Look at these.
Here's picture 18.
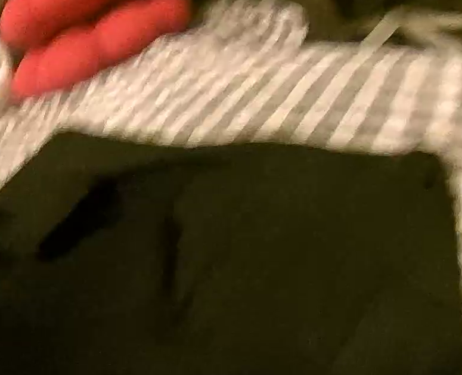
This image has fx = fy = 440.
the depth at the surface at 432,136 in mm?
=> 274
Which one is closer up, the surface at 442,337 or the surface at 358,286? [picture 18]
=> surface at 442,337
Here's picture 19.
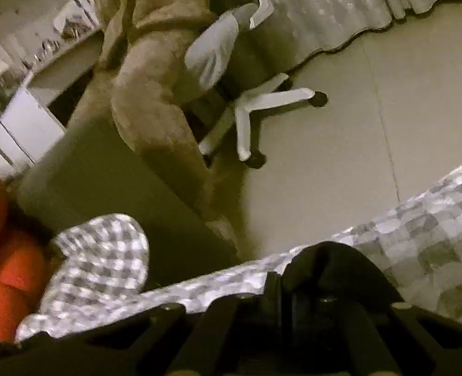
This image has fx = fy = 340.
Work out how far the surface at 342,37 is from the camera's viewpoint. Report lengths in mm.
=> 1352
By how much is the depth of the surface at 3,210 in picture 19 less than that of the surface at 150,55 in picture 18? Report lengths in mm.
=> 162
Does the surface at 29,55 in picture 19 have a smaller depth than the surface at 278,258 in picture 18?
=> No.
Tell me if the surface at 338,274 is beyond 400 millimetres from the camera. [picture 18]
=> No.
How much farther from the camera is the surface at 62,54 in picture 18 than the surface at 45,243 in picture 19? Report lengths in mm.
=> 109
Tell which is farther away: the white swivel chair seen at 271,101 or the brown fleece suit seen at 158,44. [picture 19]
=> white swivel chair
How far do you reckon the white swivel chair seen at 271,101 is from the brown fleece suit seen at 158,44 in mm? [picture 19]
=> 489
